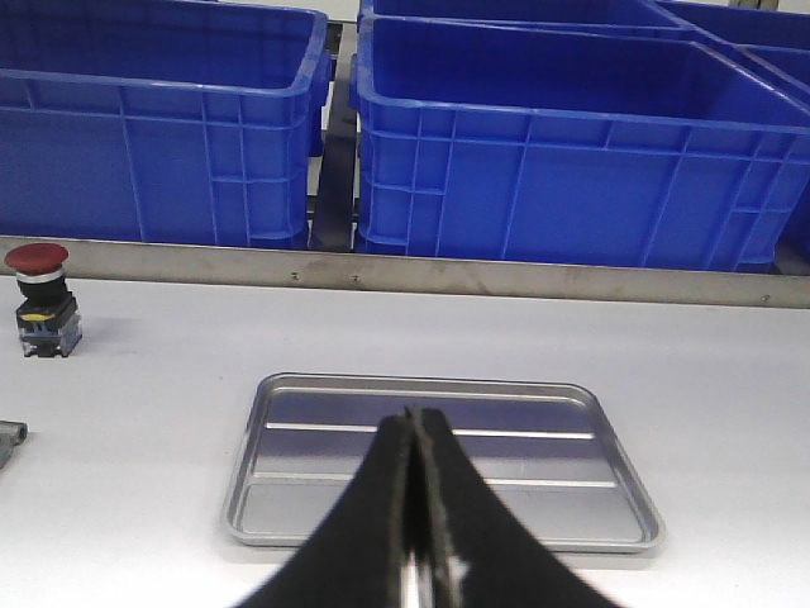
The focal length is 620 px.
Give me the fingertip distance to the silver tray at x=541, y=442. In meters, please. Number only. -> 0.314
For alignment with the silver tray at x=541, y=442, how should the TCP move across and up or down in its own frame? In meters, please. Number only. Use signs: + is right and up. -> 0.087, -0.167
